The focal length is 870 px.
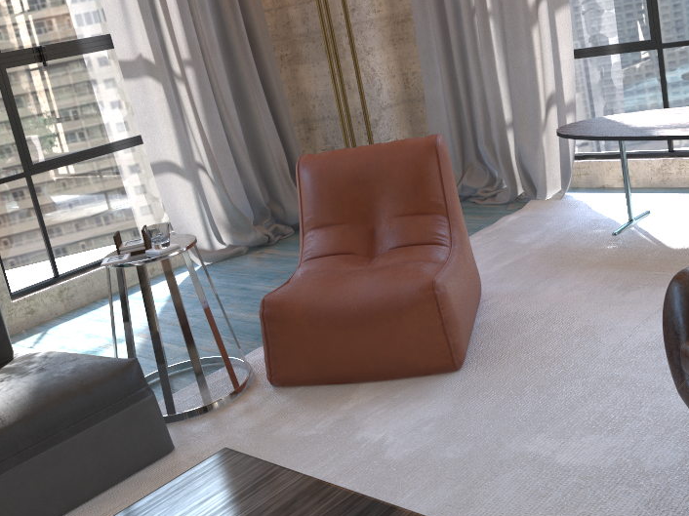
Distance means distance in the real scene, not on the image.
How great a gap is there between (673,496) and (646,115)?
2.62 m

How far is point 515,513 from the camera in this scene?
225cm

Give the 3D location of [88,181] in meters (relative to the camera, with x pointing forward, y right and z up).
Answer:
(5.10, -1.51, 0.45)

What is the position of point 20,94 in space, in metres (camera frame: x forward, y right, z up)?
(4.77, -1.79, 0.91)

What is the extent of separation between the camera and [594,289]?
143 inches

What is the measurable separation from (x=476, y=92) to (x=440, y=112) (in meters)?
0.40

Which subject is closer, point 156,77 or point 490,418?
point 490,418

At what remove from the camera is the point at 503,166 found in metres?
5.29

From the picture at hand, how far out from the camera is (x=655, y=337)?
3.07 m

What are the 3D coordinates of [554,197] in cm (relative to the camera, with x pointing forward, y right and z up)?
(525, 128, 37)

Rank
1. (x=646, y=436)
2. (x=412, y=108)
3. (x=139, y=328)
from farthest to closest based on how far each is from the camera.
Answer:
(x=412, y=108) → (x=139, y=328) → (x=646, y=436)

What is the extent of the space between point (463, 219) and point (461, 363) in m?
0.76

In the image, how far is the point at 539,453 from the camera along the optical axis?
98.4 inches

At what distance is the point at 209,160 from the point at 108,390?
262 centimetres

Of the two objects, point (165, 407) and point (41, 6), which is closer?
point (165, 407)

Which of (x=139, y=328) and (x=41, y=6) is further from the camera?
(x=41, y=6)

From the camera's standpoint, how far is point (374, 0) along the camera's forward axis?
585cm

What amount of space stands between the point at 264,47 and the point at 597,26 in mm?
2082

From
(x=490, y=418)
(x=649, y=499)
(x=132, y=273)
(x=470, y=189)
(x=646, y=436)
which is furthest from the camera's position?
(x=470, y=189)

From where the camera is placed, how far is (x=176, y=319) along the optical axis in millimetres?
4442

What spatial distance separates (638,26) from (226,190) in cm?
263

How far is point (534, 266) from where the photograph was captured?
160 inches

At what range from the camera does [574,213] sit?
4840 mm
